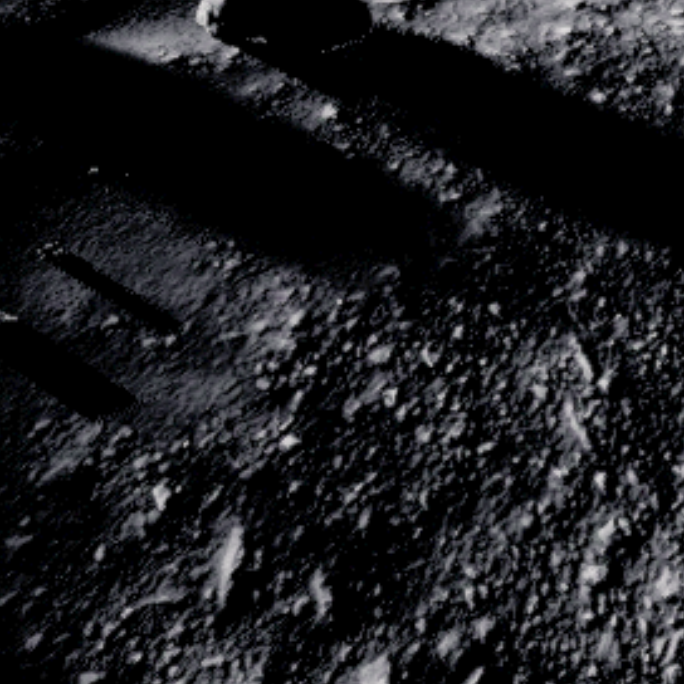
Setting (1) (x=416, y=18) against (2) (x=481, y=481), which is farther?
(1) (x=416, y=18)

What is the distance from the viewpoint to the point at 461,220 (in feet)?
9.29

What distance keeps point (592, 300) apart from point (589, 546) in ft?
2.65

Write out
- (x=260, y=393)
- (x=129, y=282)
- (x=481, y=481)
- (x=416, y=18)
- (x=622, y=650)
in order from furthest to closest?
(x=416, y=18) → (x=129, y=282) → (x=260, y=393) → (x=481, y=481) → (x=622, y=650)

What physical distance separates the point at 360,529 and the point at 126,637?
56 centimetres

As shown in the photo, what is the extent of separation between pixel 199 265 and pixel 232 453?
706mm

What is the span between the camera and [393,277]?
270 centimetres

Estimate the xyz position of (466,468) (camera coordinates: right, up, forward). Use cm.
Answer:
(36, -34, 229)

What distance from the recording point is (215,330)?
2635mm

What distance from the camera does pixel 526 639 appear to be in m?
2.03

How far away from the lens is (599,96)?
3.20m

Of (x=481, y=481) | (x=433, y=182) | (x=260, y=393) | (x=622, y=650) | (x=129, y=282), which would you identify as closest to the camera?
(x=622, y=650)

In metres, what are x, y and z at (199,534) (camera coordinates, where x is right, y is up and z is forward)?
(-0.33, -0.46, 2.27)

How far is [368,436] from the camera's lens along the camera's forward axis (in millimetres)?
2378

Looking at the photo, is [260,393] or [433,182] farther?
[433,182]

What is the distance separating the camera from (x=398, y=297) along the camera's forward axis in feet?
8.70

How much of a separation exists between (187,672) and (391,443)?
2.28 feet

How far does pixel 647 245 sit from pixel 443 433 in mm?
1027

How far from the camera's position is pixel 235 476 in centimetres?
235

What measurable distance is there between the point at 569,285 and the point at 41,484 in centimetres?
161

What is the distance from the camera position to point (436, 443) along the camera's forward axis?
92.3 inches

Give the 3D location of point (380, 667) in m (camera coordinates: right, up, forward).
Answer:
(0.11, -0.72, 2.04)

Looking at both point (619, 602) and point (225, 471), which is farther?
point (225, 471)
